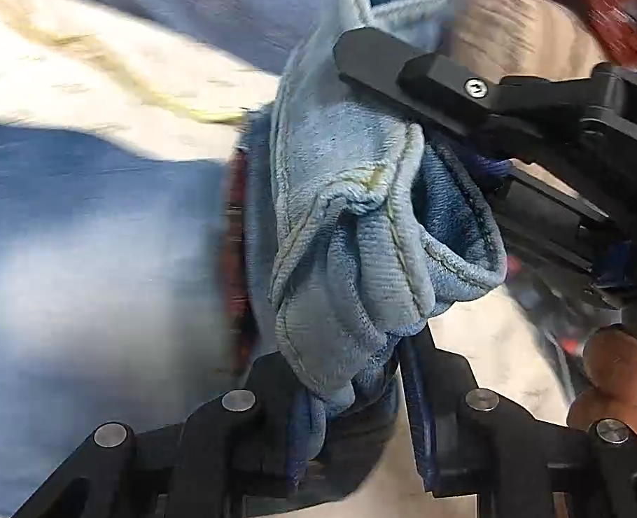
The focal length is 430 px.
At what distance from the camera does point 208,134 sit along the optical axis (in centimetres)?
30.3

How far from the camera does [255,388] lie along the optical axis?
0.089 meters

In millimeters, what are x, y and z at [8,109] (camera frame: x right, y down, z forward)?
(-197, -85, 207)

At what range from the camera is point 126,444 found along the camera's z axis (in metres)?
0.068

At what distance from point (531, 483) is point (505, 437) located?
12 mm

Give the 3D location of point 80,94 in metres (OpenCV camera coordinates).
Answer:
(-0.165, -0.105, 0.247)

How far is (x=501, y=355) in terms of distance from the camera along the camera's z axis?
0.365m

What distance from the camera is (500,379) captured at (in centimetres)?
34.4

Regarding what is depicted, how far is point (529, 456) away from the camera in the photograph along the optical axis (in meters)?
0.061

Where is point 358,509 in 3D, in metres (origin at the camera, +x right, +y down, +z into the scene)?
(0.019, 0.137, 0.206)

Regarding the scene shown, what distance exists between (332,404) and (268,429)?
0.019 m

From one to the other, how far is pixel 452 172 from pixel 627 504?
0.075 m

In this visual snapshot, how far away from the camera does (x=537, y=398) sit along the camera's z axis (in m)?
0.359

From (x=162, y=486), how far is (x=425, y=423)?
5.1 centimetres

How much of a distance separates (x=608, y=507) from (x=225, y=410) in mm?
70

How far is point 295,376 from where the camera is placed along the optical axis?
0.092m

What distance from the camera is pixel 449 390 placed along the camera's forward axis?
0.083 metres
